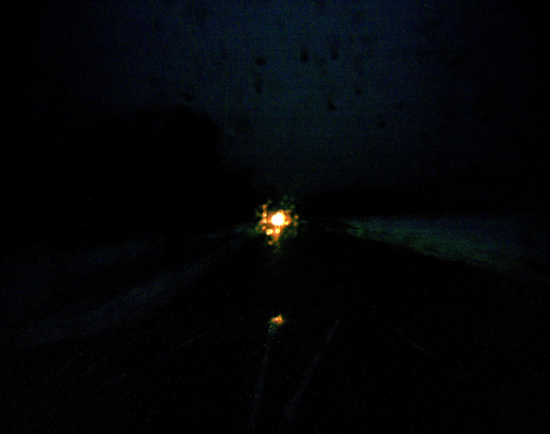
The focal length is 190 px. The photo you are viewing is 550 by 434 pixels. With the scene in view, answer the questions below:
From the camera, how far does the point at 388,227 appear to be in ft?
65.4

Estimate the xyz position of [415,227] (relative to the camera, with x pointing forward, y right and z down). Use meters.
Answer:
(17.57, 12.71, 0.71)

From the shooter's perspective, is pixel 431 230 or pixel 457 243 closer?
pixel 457 243

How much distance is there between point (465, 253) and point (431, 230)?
25.8ft

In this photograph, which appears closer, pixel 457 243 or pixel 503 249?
pixel 503 249

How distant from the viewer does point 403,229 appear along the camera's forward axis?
17.3 m

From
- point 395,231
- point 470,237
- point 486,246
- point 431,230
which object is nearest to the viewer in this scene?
point 486,246

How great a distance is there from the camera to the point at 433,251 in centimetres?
1015

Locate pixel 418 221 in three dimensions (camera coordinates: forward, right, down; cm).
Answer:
(2278, 1683, 30)

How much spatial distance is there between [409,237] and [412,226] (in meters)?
5.07

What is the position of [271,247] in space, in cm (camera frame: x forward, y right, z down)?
(1091, -27, 158)

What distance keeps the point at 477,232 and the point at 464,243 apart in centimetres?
336

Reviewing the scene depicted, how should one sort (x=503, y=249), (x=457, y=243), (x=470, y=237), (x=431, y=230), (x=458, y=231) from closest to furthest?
1. (x=503, y=249)
2. (x=457, y=243)
3. (x=470, y=237)
4. (x=458, y=231)
5. (x=431, y=230)

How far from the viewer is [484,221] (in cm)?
1798

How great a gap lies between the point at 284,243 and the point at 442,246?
8513mm

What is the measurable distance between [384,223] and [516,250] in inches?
621

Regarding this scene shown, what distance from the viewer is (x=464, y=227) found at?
15.5m

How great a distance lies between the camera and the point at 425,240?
11.9 meters

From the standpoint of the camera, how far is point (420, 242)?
469 inches

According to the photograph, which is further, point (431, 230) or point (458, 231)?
point (431, 230)

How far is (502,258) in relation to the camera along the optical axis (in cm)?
748

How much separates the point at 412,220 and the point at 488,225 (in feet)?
34.9

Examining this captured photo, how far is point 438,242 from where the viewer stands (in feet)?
37.6
